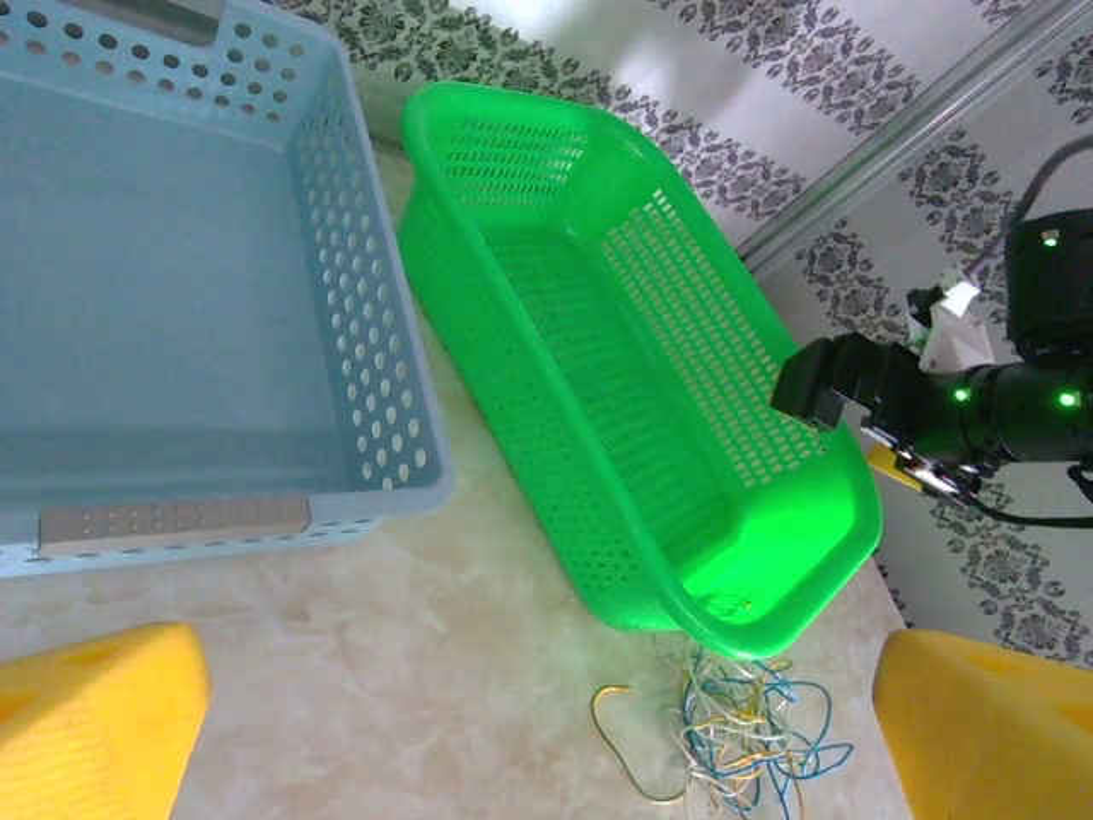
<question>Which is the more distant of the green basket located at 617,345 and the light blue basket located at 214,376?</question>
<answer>the green basket</answer>
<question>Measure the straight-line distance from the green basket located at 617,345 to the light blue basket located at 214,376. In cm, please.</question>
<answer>30.9 centimetres</answer>
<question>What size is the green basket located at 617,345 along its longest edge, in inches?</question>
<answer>14.5 inches</answer>
